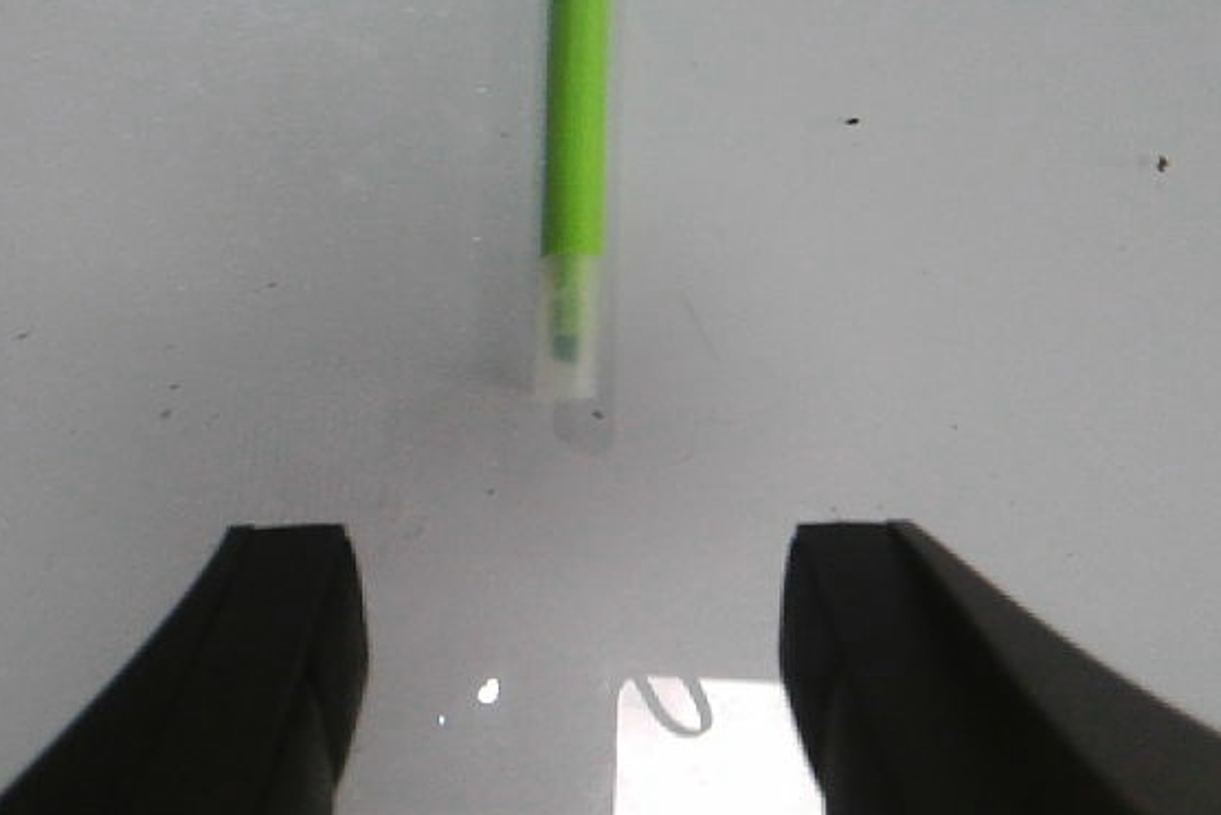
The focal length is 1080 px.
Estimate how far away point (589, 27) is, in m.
0.284
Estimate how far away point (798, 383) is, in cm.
27.6
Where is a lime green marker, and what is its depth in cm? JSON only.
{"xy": [580, 18], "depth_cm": 28.4}
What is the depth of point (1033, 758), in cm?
7.7
